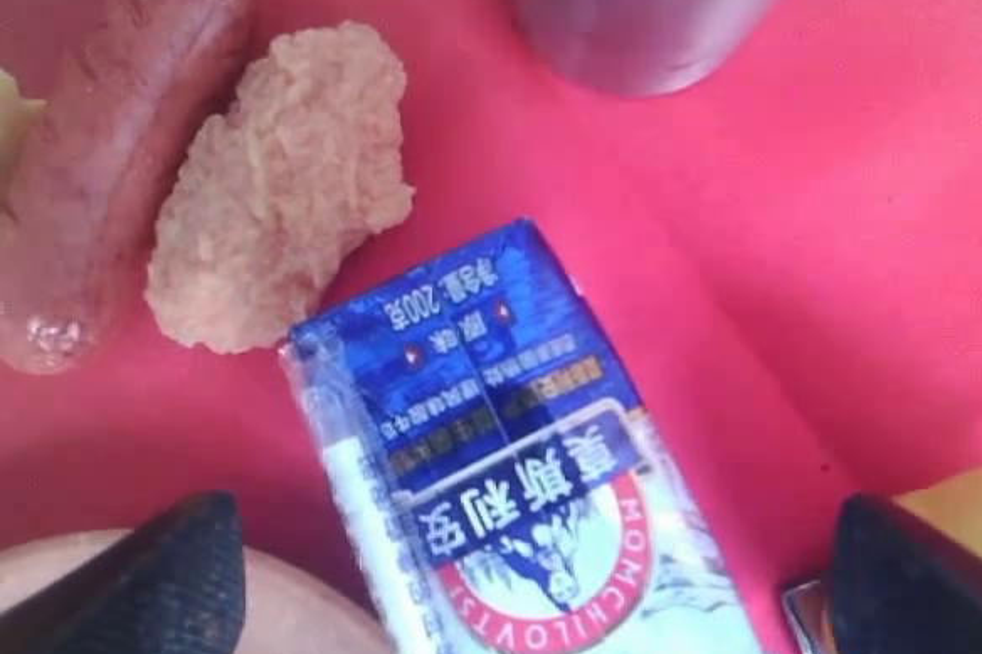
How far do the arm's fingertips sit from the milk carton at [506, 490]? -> It's 0.011 m.
